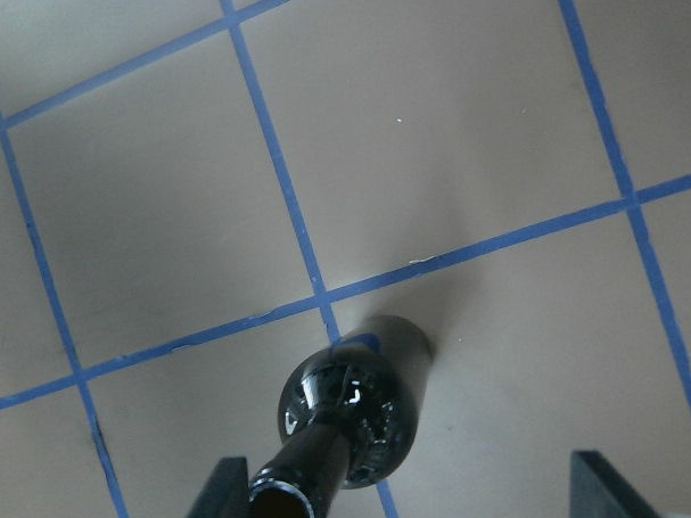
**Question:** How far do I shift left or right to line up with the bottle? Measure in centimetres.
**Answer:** Left by 2.0 cm

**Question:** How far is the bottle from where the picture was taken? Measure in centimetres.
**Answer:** 25.2 cm

